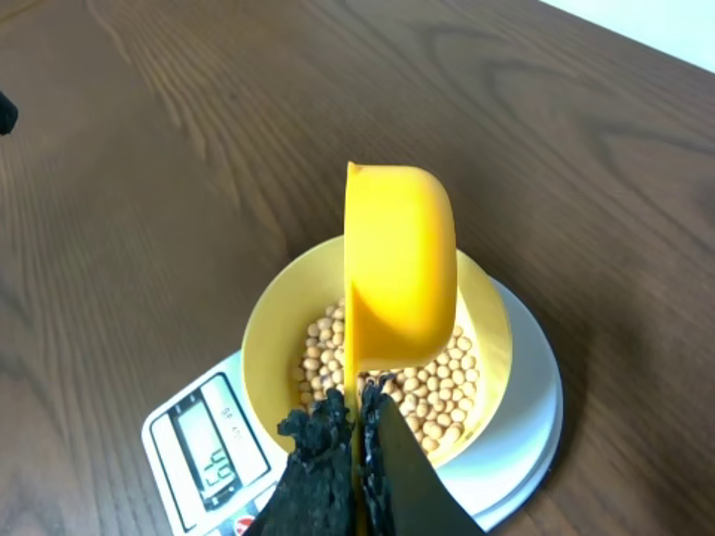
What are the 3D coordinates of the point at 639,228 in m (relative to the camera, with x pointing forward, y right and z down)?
(0.315, 0.181, -0.025)

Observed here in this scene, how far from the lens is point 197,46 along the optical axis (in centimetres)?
54.0

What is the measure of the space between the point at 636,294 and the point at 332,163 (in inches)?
9.35

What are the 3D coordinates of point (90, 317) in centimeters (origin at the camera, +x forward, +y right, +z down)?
(35.3, -20.0, 3.7)

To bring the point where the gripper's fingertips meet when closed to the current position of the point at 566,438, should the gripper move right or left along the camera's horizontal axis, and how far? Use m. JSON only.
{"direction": "right", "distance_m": 0.112}

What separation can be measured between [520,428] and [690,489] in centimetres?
9.0

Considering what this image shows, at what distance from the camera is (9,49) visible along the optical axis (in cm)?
62.1

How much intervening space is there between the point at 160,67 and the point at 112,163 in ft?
0.479

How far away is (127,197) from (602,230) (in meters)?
0.379

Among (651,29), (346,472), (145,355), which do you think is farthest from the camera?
(651,29)

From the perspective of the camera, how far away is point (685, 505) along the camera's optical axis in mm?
231

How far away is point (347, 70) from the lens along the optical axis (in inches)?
18.20

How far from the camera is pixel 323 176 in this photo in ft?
1.282

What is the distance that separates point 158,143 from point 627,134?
40.0 cm

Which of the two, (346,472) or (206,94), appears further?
(206,94)

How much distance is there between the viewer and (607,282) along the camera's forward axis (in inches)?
11.78

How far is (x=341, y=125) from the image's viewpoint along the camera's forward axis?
420mm

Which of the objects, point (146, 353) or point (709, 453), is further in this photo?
point (146, 353)

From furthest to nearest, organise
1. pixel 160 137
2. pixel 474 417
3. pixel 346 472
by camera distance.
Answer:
pixel 160 137 > pixel 474 417 > pixel 346 472

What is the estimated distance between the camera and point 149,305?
1.147 feet

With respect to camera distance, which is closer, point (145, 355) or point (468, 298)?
point (468, 298)

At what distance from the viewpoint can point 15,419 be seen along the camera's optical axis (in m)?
0.317

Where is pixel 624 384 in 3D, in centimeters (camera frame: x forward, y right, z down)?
(26.5, 14.4, 6.3)

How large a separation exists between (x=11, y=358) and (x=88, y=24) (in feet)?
1.598

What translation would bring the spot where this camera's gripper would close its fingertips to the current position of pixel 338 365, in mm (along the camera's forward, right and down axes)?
(146, -6, 14)

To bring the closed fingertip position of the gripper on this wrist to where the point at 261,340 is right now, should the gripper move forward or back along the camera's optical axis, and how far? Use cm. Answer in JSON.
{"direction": "forward", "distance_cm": 13.8}

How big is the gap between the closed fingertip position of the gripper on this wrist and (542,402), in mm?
165
